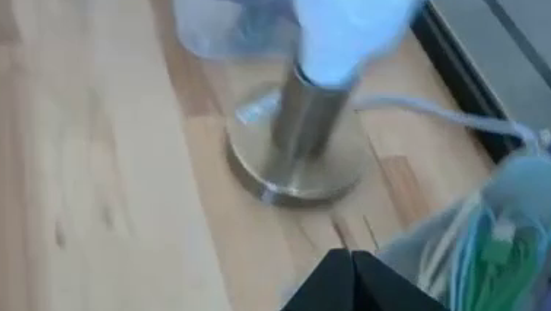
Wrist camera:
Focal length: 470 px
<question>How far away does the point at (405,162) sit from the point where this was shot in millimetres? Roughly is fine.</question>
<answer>344 mm or so.</answer>
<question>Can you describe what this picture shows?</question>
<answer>A blurry view looks down on a wooden surface holding a round metal base with a bright white upper part, next to a container of coloured cables, with a dark shape at the bottom edge.</answer>
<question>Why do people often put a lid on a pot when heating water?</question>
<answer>A lid keeps the heat in, so the water boils sooner.</answer>
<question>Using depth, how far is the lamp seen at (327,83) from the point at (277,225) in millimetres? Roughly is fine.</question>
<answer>Straight line: 93 mm.</answer>
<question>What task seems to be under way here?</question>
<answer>It isn't clear from this one blurry picture, as nothing is plainly being held or moved.</answer>
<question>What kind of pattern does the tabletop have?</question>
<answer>It has a wood grain made up of lighter and darker strips.</answer>
